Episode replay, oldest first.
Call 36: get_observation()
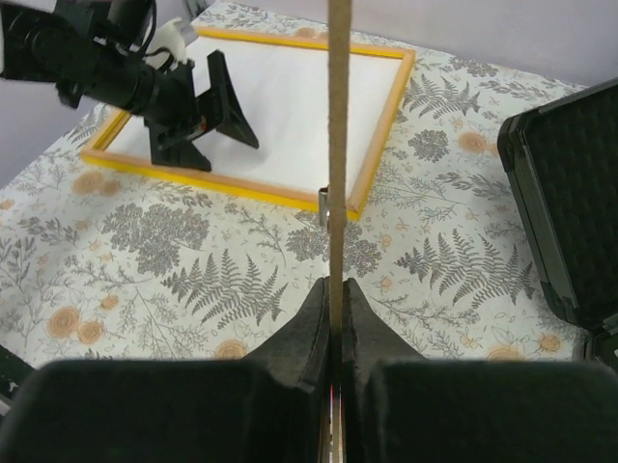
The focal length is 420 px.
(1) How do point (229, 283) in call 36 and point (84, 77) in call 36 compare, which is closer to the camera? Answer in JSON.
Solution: {"value": "point (84, 77) in call 36"}
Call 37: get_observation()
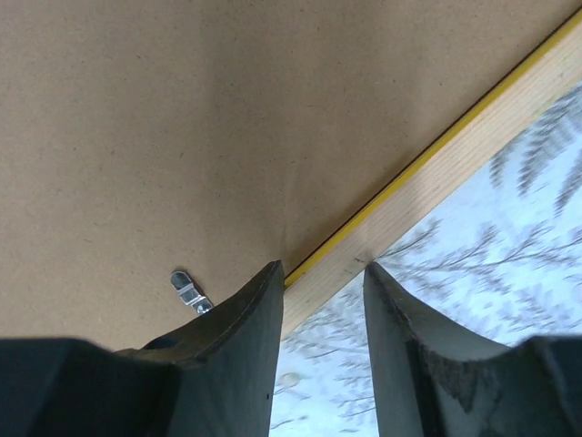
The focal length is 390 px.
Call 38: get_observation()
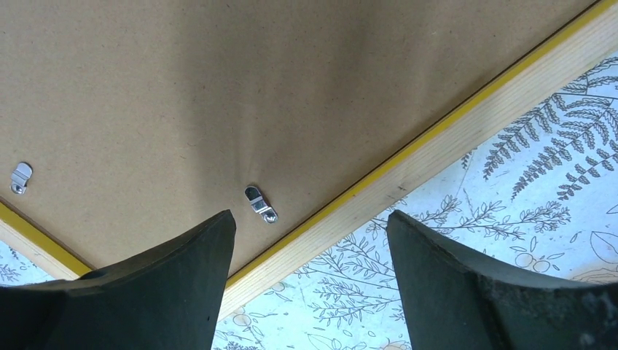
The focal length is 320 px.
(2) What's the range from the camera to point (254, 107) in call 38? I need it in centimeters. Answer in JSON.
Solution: {"value_cm": 14.9}
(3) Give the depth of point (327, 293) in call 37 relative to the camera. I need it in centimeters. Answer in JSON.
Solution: {"value_cm": 16.7}
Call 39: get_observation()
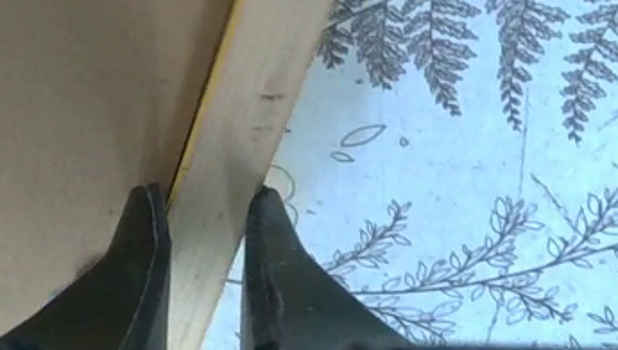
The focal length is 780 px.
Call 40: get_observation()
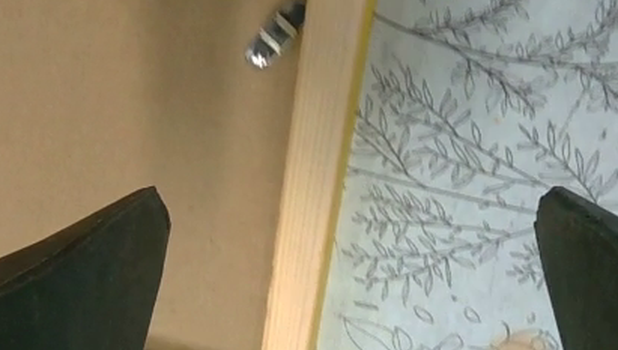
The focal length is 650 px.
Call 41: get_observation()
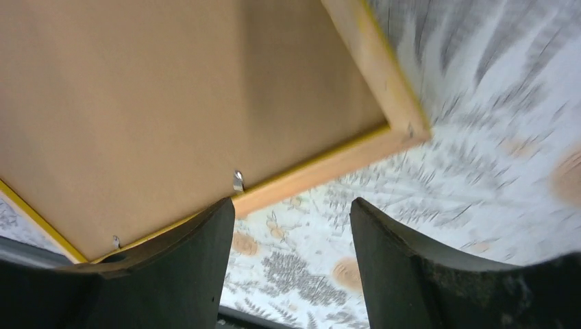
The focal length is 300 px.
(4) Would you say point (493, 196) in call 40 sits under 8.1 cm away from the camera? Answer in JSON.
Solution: {"value": false}
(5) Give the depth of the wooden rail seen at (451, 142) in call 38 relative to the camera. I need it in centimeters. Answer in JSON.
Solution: {"value_cm": 13.9}
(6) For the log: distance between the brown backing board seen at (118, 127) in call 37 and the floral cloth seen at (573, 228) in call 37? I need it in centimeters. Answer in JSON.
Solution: {"value_cm": 18.5}
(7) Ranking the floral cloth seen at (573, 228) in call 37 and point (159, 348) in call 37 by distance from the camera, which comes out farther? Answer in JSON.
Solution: {"value": "floral cloth seen at (573, 228) in call 37"}
